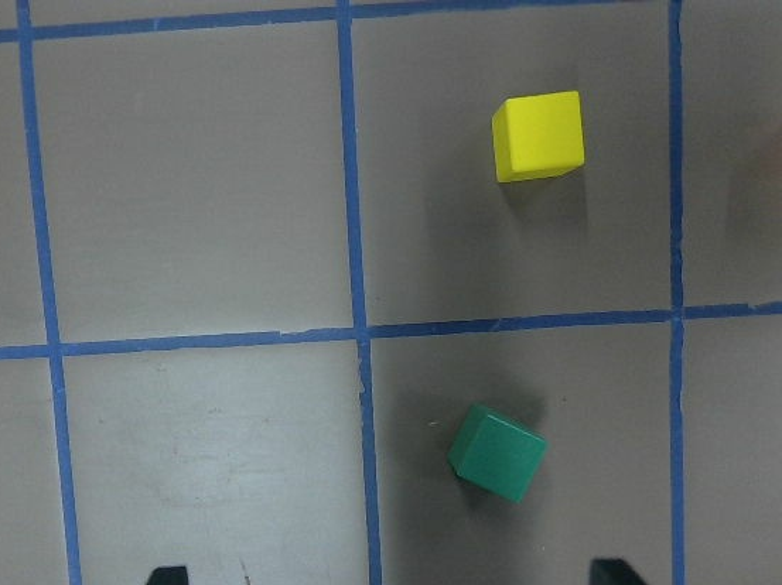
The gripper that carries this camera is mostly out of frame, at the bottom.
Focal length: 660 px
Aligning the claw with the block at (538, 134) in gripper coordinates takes 12.3 centimetres right and 16.4 centimetres up.
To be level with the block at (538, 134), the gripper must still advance 30.2 centimetres.
